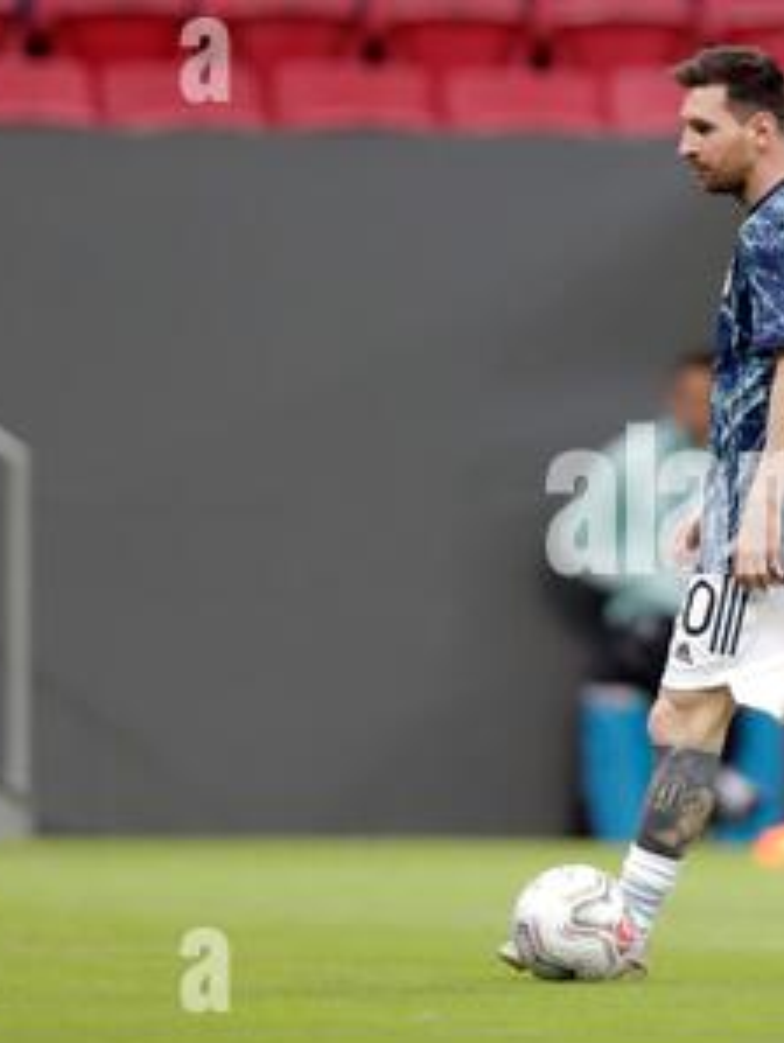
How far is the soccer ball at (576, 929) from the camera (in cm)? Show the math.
Edge pixels: (505, 943), (630, 943)
Actual span ≈ 31.7 cm
Apparent span = 630 - 505 = 125 px
Focal length ≈ 3910 px
Depth = focal length * actual span / apparent span = 3910 * 31.7 / 125 = 991.6 cm
